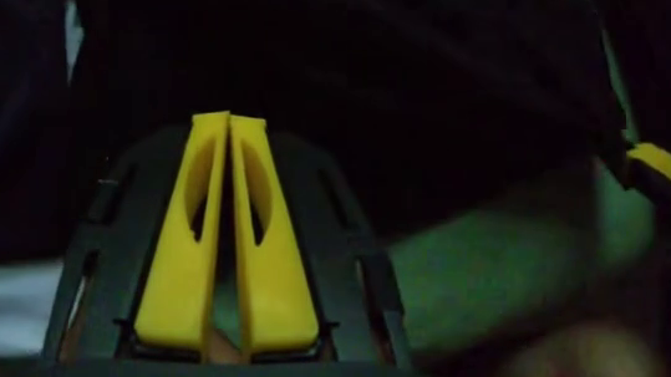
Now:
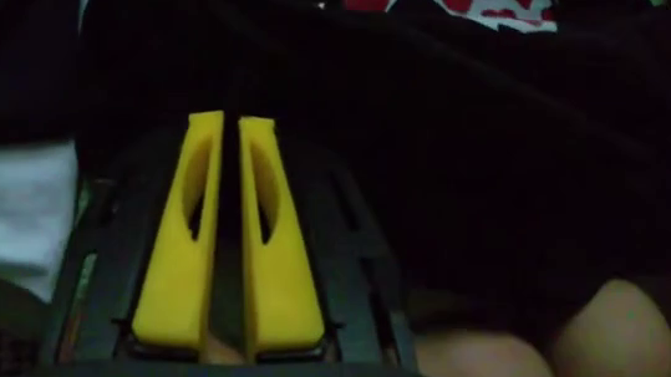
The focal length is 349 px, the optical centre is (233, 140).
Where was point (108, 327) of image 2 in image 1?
on the gripper
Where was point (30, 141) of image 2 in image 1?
[46, 259]
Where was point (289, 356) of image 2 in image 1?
on the gripper
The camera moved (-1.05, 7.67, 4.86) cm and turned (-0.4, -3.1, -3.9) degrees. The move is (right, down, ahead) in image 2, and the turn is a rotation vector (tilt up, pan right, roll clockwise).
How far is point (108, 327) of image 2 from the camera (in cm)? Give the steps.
In image 1: it moves with the camera, so can't triangulate
Depth ≈ 6.1 cm
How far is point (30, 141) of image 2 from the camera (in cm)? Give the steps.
In image 1: (46, 259)
Lens distortion: too large to triangulate
Depth ≈ 18.9 cm
